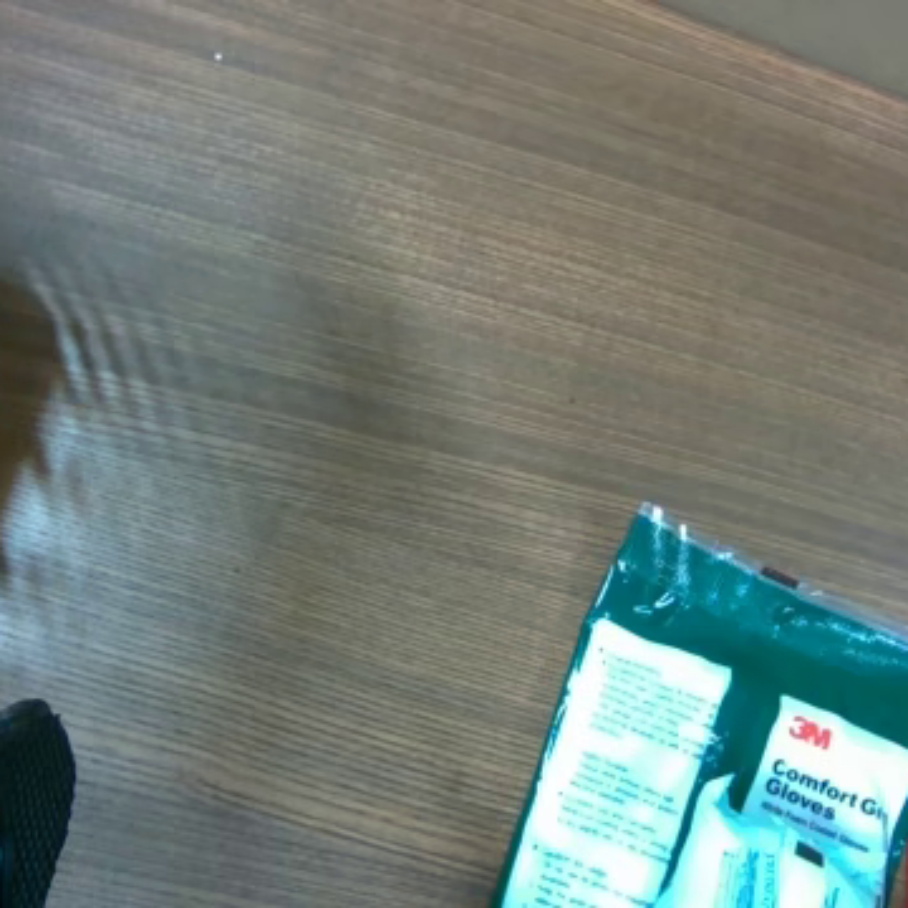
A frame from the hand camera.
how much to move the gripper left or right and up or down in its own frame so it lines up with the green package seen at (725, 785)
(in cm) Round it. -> right 8cm; down 15cm
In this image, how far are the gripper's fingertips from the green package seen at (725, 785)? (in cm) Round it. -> 22cm
